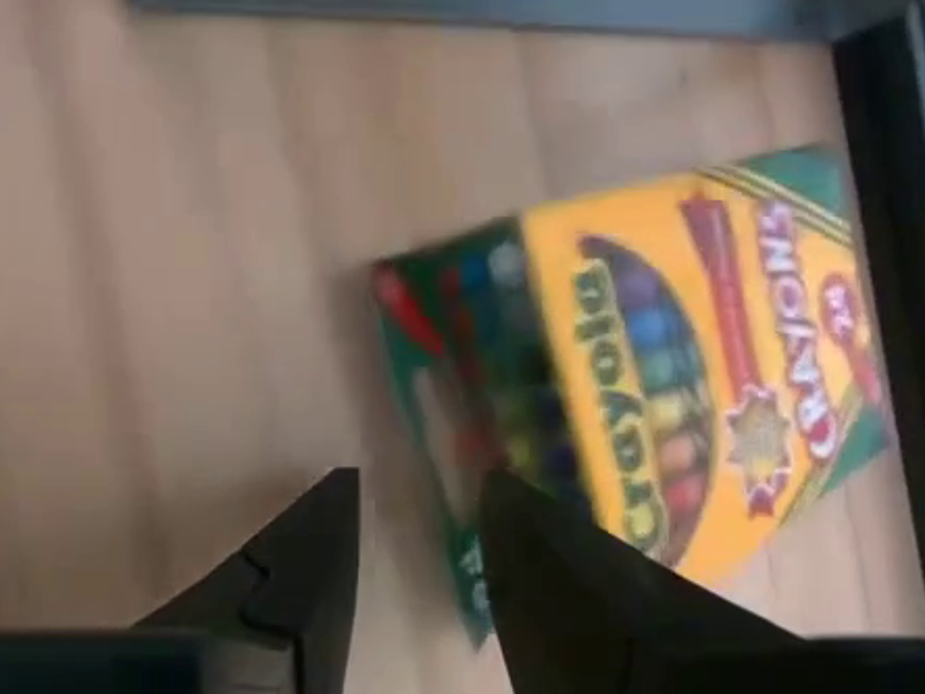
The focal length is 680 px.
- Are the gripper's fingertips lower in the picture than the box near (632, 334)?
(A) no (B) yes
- (B) yes
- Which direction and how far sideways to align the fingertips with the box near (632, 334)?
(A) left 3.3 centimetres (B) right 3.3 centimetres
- (B) right 3.3 centimetres
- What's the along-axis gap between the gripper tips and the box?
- 1.1 centimetres
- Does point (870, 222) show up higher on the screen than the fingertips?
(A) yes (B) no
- (A) yes
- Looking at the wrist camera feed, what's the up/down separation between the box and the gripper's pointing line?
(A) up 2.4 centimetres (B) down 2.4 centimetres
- (A) up 2.4 centimetres
